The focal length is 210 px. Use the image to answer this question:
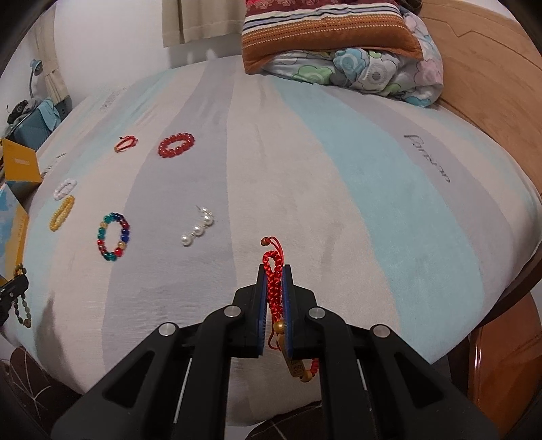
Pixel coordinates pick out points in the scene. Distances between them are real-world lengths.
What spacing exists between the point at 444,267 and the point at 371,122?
0.34 m

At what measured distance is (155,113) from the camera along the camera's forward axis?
472 mm

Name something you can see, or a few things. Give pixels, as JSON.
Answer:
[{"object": "red braided cord bracelet", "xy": [273, 271]}]

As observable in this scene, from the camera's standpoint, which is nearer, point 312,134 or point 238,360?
point 238,360

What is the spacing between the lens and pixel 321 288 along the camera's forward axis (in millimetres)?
173

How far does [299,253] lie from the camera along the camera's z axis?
19.4 cm

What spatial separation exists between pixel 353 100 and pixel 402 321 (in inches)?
22.36

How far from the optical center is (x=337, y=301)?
16.5 centimetres

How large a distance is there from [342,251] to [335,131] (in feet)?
0.81

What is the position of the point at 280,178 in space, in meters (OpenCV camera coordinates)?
(0.004, -0.053, 0.259)

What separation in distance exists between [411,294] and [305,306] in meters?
0.15

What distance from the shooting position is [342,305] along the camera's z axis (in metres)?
0.16

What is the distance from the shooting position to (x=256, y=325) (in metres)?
0.07

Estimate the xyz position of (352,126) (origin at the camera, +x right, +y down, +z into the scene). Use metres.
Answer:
(0.147, -0.185, 0.361)

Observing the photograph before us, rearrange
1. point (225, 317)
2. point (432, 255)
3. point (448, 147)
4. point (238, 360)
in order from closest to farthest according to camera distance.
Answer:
point (225, 317), point (238, 360), point (432, 255), point (448, 147)

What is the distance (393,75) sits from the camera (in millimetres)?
479

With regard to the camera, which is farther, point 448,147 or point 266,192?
point 448,147

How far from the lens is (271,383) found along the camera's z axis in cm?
12.4
